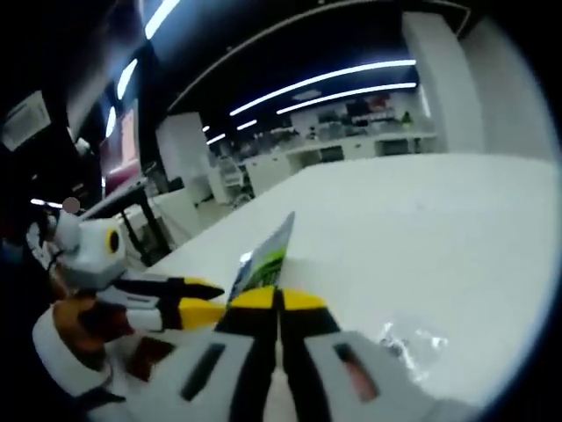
which of the point at (362, 179) and the point at (384, 312) does the camera see from farther away
Answer:
The point at (362, 179) is further.
In this picture, how far from the camera is the point at (183, 95)? Round it.
Answer:
Close to 3.1 meters.
What distance is the point at (436, 194) from the camera at? Round it.
Answer:
It's 0.3 meters away.
Depth of the point at (212, 69) from the viewer? Round it.
Answer:
That's 2.4 meters.
